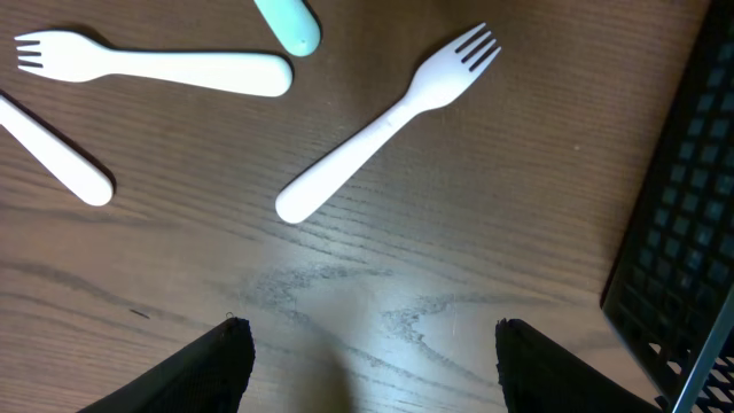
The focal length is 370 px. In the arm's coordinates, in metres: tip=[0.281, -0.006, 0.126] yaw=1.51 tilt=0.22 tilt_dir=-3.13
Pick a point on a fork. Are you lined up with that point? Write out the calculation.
Fork: pixel (447, 73)
Going straight down, the gripper lands at: (372, 208)
Gap right in the image ≈ 0.040 m
Gap up in the image ≈ 0.079 m
Image right, in the arm's axes = (cos(yaw), sin(yaw)) = (cos(1.51), sin(1.51)) = (0.061, 0.998)
Image up, in the arm's axes = (-sin(yaw), cos(yaw)) = (-0.998, 0.061)
Move = gap right · image right + gap up · image up = 0.040 · (0.061, 0.998) + 0.079 · (-0.998, 0.061) = (-0.076, 0.045) m
Goal = tip + move = (0.281, -0.006) + (-0.076, 0.045) = (0.205, 0.039) m
Length of the move = √((-0.076)² + 0.045²) = 0.088 m
Lined up (within 0.02 m)? 0.088 ≥ 0.02, so no
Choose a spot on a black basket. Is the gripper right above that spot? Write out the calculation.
Black basket: pixel (669, 298)
Going straight down, the gripper lands at: (372, 208)
Gap right in the image ≈ 0.149 m
Gap up in the image ≈ -0.031 m
Image right, in the arm's axes = (cos(yaw), sin(yaw)) = (cos(1.51), sin(1.51)) = (0.061, 0.998)
Image up, in the arm's axes = (-sin(yaw), cos(yaw)) = (-0.998, 0.061)
Move = gap right · image right + gap up · image up = 0.149 · (0.061, 0.998) + (-0.031) · (-0.998, 0.061) = (0.040, 0.147) m
Goal = tip + move = (0.281, -0.006) + (0.040, 0.147) = (0.321, 0.141) m
Length of the move = √(0.040² + 0.147²) = 0.152 m
Lined up (within 0.02 m)? 0.152 ≥ 0.02, so no
